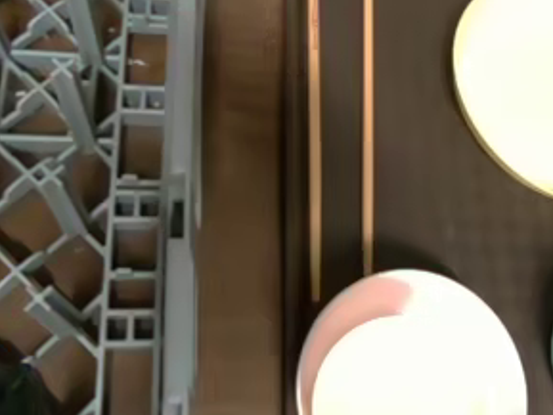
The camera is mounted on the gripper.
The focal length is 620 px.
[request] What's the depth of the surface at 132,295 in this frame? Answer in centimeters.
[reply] About 34.3 centimeters from the camera.
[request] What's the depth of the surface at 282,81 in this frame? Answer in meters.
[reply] About 0.407 meters.
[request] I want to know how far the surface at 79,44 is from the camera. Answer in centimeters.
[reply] The surface at 79,44 sits about 35.3 centimeters away.
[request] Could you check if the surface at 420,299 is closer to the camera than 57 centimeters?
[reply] Yes
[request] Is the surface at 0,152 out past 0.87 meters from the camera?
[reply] No
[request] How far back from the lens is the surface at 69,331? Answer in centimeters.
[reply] 32.8 centimeters.
